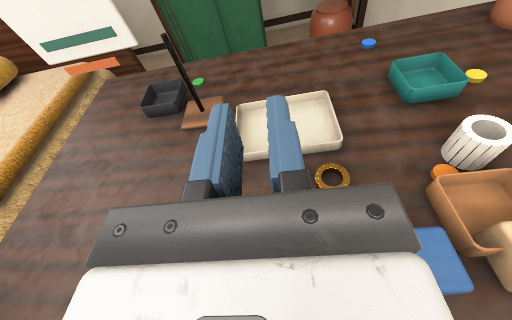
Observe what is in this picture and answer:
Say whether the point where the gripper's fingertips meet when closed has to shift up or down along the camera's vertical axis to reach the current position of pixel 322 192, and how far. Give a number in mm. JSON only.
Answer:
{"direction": "down", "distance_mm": 31}

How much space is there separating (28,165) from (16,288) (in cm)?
89.2

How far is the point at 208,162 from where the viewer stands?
90mm

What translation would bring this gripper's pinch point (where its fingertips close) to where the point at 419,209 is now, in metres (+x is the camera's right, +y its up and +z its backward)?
(0.216, -0.086, -0.152)

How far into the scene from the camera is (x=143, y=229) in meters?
0.07

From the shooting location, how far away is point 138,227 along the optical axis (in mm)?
69

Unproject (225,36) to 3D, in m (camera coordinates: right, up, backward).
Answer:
(-0.234, 0.947, -1.644)

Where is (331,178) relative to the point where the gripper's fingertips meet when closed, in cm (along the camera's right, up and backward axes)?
(11.8, -4.9, -20.1)

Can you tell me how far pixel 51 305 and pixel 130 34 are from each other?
50.5 centimetres

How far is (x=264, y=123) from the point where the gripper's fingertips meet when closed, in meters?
0.30

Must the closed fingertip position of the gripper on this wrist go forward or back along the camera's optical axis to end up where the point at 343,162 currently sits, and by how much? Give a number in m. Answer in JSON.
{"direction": "forward", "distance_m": 0.213}

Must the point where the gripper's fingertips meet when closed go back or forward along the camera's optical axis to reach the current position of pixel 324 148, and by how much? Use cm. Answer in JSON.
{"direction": "forward", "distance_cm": 22.0}

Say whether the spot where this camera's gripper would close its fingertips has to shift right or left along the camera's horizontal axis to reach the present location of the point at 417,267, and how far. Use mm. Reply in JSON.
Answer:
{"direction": "right", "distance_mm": 39}

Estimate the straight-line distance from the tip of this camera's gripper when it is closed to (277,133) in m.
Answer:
0.04

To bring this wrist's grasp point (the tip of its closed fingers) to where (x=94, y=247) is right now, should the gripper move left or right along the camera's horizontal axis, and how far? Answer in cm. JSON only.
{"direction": "left", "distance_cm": 5.0}

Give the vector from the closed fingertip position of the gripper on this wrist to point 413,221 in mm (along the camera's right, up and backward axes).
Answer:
(203, -100, -145)

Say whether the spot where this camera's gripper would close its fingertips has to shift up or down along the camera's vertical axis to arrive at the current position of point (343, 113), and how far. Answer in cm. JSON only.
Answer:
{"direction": "up", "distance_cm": 6.6}

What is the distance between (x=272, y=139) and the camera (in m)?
0.09

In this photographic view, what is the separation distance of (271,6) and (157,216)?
2.83 metres

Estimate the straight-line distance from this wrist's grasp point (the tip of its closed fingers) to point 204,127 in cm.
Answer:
33.8
